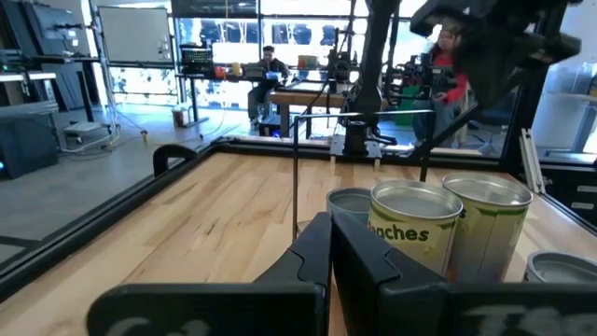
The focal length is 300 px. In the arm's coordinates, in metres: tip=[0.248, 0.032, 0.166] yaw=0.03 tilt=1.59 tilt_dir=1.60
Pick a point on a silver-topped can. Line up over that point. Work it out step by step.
Silver-topped can: pixel (415, 210)
Going straight down, the gripper lands: below the picture
Error right in the picture ≈ 0.080 m
Error up in the picture ≈ 0.115 m
Picture right, in the arm's axes = (cos(yaw), sin(yaw)) = (cos(0.03), sin(0.03)) = (1.000, 0.030)
Picture up, in the arm's axes = (-sin(yaw), cos(yaw)) = (-0.030, 1.000)
Move = error right × picture right + error up × picture up = 0.080 × (1.000, 0.030) + 0.115 × (-0.030, 1.000) = (0.077, 0.117) m
Target = tip + move = (0.248, 0.032) + (0.077, 0.117) = (0.325, 0.149) m
Distance to move = √(0.077² + 0.117²) = 0.140 m
Lined up before moving (within 0.02 m)? 0.140 ≥ 0.02, so no
